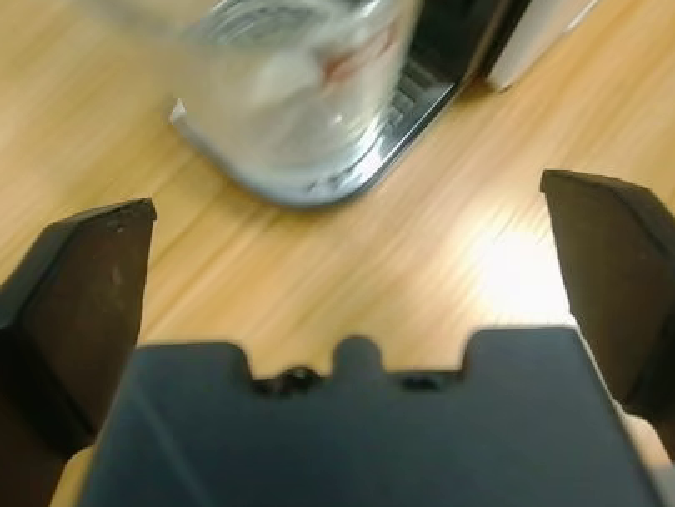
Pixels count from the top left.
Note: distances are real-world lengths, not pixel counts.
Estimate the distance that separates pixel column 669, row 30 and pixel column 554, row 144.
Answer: about 7.5 centimeters
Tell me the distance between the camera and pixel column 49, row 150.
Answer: about 18.6 centimeters
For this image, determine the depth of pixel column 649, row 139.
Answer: about 19.2 centimeters
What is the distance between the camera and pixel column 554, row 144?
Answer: about 19.1 centimeters
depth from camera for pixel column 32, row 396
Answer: about 7.7 centimeters
